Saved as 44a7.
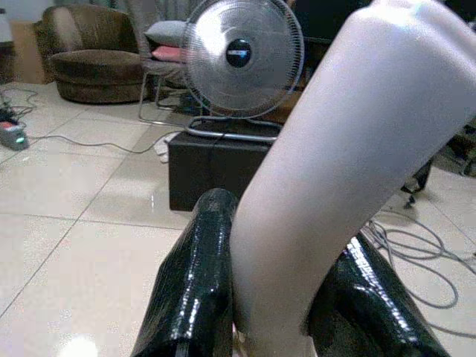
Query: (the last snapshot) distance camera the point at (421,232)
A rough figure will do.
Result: around 1.16m
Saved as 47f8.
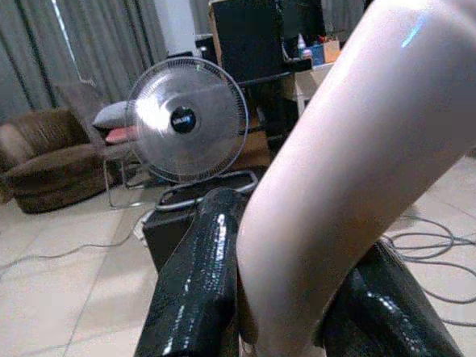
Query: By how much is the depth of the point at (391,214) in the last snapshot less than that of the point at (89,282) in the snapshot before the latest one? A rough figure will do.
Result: 0.79m
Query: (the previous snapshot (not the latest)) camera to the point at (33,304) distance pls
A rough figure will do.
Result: around 0.78m
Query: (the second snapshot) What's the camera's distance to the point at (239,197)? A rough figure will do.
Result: around 0.09m
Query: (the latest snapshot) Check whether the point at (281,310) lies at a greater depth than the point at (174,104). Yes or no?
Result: no
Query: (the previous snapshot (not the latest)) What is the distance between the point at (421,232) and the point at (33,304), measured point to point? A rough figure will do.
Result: around 1.31m
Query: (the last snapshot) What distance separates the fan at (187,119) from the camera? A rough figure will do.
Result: around 1.08m
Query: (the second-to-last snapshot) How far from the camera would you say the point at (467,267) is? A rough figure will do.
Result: around 1.02m
